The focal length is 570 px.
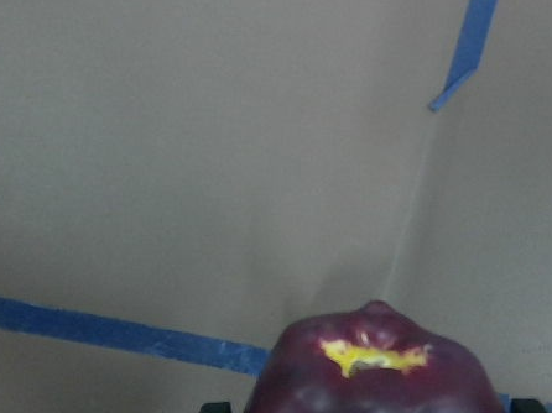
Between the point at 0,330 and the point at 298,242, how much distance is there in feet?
0.324

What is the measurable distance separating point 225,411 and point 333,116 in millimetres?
100

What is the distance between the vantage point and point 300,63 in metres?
0.190

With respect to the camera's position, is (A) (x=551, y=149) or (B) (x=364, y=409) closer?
(B) (x=364, y=409)

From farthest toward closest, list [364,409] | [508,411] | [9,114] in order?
[508,411]
[9,114]
[364,409]

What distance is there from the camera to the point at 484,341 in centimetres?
20.6

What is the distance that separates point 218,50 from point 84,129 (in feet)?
0.160

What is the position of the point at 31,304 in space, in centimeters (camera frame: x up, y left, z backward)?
(-3.1, 7.8, -18.9)

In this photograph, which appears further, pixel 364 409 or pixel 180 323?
pixel 180 323

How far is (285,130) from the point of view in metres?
0.192

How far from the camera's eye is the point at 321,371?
0.426 ft

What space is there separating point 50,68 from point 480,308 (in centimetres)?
16.6

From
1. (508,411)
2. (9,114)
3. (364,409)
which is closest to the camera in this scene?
(364,409)

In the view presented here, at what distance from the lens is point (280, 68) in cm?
18.9

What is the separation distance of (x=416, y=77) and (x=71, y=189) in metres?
0.119

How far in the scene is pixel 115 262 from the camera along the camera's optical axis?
0.190 meters

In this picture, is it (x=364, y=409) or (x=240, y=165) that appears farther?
(x=240, y=165)

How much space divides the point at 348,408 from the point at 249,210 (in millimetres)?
86

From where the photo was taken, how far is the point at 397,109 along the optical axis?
0.194 meters

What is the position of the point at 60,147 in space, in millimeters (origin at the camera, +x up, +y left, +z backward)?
(18, 67, -185)

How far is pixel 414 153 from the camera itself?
0.197m

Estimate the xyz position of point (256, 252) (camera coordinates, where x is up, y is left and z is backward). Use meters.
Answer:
(-0.016, 0.006, -0.195)

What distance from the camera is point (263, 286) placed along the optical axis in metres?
0.196
